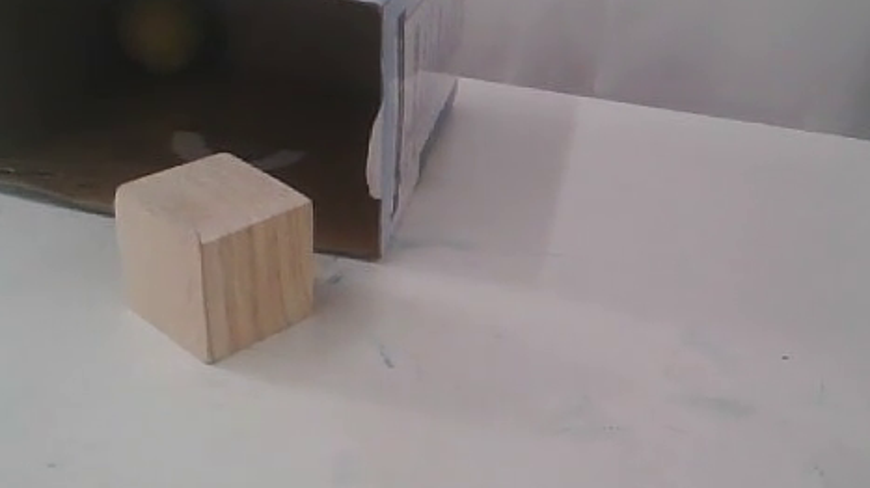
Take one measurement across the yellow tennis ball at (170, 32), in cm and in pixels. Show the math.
True size ≈ 5.5 cm
Edges: (120, 32), (203, 32)
Size in pixels = 203 − 120 = 83 px
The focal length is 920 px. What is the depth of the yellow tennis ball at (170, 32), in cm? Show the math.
Depth = focal length × true size ÷ size in pixels = 920 × 5.5 ÷ 83 = 61.0 cm
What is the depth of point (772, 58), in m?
0.72
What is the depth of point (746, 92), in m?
0.74
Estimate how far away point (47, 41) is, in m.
0.54
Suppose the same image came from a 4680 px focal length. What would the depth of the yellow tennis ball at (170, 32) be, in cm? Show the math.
Depth = focal length × true size ÷ size in pixels = 4680 × 5.5 ÷ 83 = 310.1 cm
